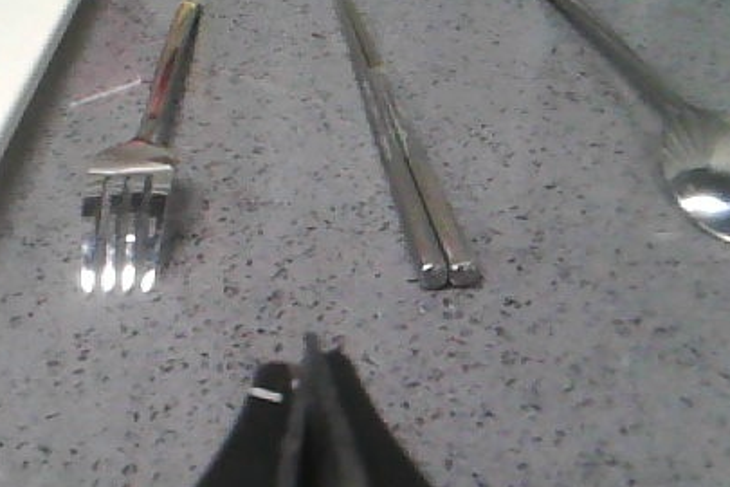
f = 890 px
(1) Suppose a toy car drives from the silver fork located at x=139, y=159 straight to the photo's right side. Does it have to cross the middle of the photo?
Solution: yes
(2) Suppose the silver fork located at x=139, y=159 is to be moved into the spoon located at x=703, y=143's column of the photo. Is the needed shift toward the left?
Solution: no
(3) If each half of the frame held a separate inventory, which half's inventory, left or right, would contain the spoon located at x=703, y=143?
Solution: right
